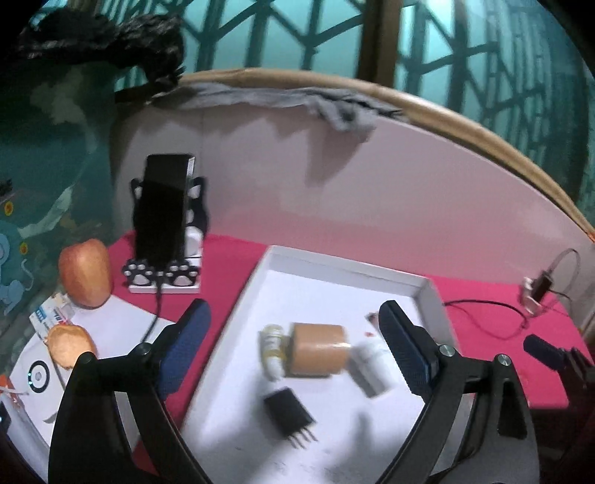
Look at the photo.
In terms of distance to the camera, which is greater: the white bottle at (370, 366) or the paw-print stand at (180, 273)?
the paw-print stand
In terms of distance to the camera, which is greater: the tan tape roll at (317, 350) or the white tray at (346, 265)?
the white tray
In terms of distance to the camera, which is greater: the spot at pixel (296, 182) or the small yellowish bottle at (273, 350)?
the spot at pixel (296, 182)
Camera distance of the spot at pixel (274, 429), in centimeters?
15.1 cm
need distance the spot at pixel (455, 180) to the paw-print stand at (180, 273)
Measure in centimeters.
43.5 cm
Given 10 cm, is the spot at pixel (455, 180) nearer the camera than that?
nope
